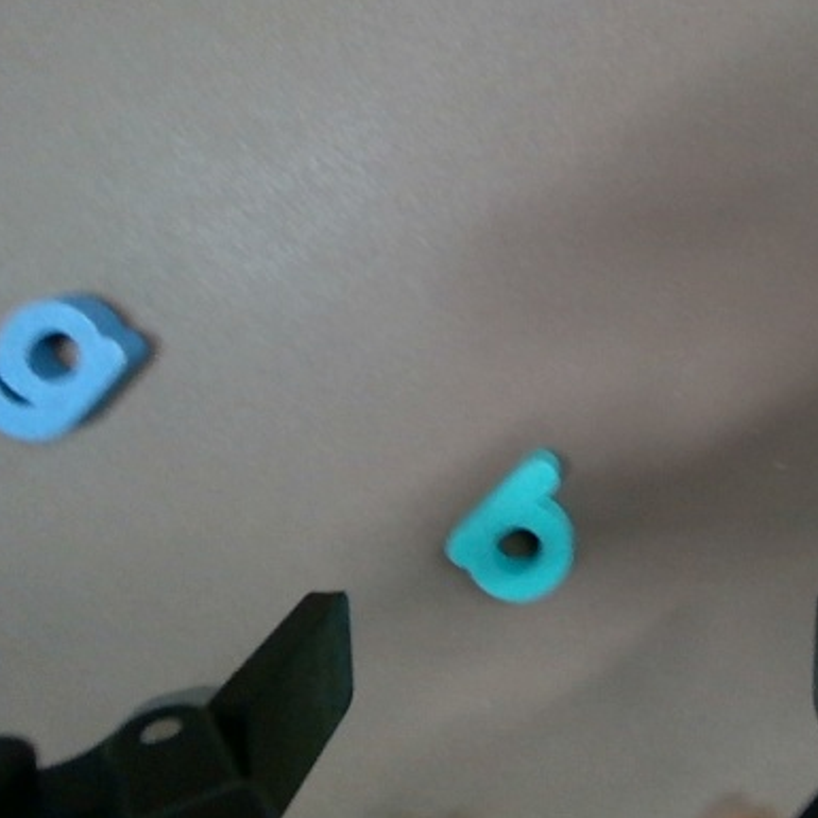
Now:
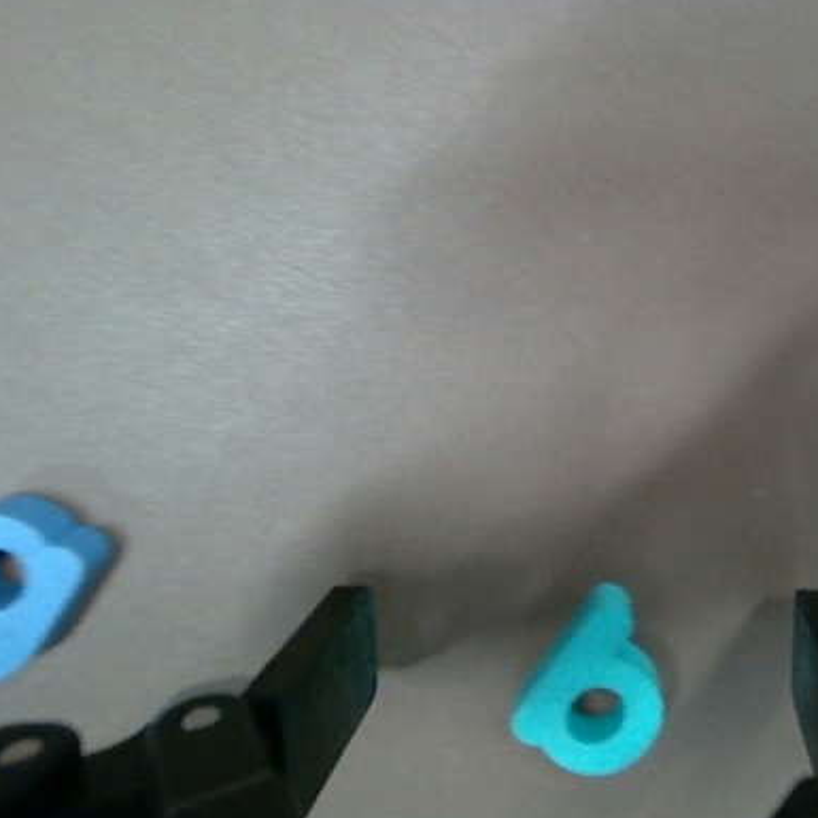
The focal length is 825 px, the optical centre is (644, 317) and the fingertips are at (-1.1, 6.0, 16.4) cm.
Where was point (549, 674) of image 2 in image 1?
[483, 511]
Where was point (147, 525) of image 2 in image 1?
[180, 338]
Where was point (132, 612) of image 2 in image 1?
[158, 409]
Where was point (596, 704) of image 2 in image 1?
[519, 542]
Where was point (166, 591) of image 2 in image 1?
[189, 395]
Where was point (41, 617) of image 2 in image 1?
[83, 394]
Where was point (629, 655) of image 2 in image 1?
[551, 508]
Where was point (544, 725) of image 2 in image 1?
[473, 552]
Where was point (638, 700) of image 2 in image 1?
[553, 544]
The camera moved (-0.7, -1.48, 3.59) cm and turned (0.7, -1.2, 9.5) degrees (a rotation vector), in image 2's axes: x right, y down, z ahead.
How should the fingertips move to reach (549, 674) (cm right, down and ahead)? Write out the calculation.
Match in image 1: (483, 511)
Lens distortion: small
Corrected for the turn = (483, 511) rotated by (-0.7, 1.2, -9.5) degrees = (535, 543)
Disparity in y = 543 - 674 = -131 px
Pixels from centre = 543 - 317 = 226 px
Depth = (focal length * move down - pixels from centre * move ahead) / disparity = (825 * (-1.48) - 226 * 3.59) / (-131) = (-1221 - 811.34) / (-131) = -2032.34 / (-131) = 15.5 cm
Right of the camera = (x - centre x) * depth / focal length = (549 - 644) * 15.5 / 825 = -1.8 cm
Down from the camera = (y - centre y) * depth / focal length = (674 - 317) * 15.5 / 825 = 6.7 cm
From the fingertips = (right, down, depth) - fingertips = (-1.8, 6.7, 15.5) - (-1.1, 6.0, 16.4) = (-0.7, 0.7, -0.9) cm
Would closing now pinch that exact spot? yes
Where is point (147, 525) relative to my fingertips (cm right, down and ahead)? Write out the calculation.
Match in image 1: (180, 338)
Lens distortion: small
Corrected for the turn = (180, 338) rotated by (-0.7, 1.2, -9.5) degrees = (212, 422)
Disparity in y = 422 - 525 = -103 px
Pixels from centre = 422 - 317 = 105 px
Depth = (focal length * move down - pixels from centre * move ahead) / disparity = (825 * (-1.48) - 105 * 3.59) / (-103) = (-1221 - 376.95) / (-103) = -1597.95 / (-103) = 15.5 cm
Right of the camera ~ -9.5 cm
Down from the camera ~ 4.0 cm
From the fingertips = (right, down, depth) - fingertips = (-9.5, 4.0, 15.5) - (-1.1, 6.0, 16.4) = (-8.4, -2.0, -0.9) cm
Would closing now pinch that exact spot? no
